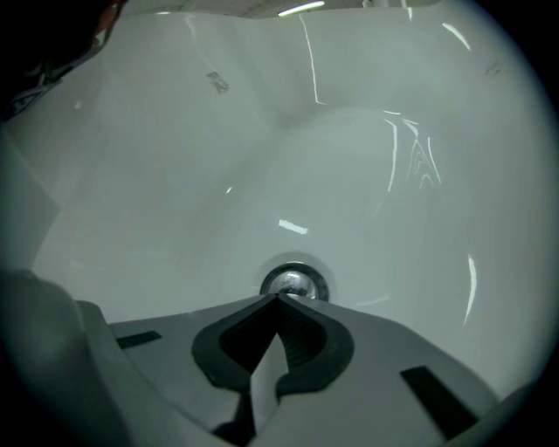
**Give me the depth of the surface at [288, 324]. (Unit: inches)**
3.4in.

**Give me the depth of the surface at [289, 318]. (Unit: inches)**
3.4in.

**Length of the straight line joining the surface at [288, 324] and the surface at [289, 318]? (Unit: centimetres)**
0.6cm.

